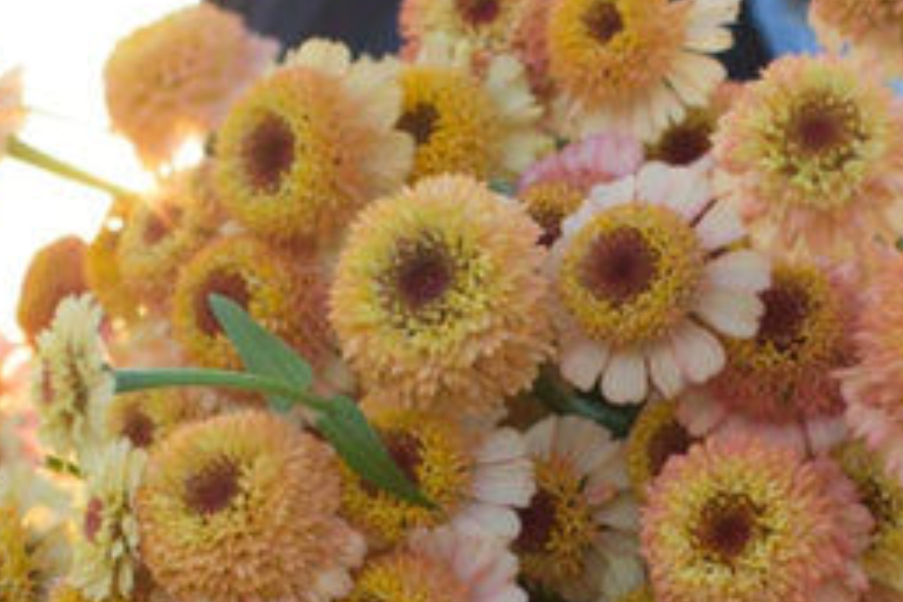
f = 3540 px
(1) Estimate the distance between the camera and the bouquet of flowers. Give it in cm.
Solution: 104.9 cm.
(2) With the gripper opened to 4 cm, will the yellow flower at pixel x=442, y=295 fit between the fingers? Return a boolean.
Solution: False
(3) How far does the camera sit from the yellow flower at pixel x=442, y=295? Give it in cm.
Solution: 103.3 cm.
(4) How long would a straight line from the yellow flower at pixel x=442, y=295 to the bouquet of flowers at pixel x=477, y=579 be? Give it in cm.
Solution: 8.4 cm.
